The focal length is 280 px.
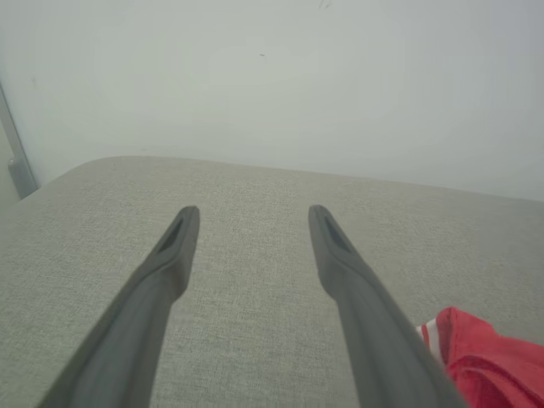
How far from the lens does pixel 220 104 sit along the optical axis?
1.942 ft

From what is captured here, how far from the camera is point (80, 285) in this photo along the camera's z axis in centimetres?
23.5

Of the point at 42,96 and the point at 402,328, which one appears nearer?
the point at 402,328

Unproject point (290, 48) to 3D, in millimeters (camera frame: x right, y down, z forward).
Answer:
(35, -299, 522)

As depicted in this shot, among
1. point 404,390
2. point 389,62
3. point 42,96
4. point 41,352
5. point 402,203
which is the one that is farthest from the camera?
point 42,96

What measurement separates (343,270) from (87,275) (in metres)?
0.253

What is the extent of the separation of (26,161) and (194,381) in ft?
2.809

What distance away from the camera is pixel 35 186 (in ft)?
2.511

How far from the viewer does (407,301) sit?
0.810 ft

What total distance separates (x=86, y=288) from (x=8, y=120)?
0.710 metres

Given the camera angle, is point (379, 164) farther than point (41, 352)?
Yes

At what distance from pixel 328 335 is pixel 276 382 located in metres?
0.053

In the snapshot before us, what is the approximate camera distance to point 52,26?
0.533m

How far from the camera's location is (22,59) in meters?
0.576

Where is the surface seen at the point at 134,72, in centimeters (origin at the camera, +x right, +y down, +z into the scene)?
(-29.4, -28.2, 57.1)

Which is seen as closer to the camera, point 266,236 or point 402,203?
point 266,236

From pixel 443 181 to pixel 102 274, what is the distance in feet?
2.229

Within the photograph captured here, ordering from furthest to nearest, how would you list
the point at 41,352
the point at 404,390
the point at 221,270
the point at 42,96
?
the point at 42,96
the point at 221,270
the point at 41,352
the point at 404,390

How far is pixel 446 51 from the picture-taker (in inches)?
19.74

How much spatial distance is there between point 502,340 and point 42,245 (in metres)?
0.404

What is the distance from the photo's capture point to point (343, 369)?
7.73 inches

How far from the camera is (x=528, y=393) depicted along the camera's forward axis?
140 millimetres

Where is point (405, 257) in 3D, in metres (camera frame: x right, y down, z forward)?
(0.138, 0.055, 0.293)
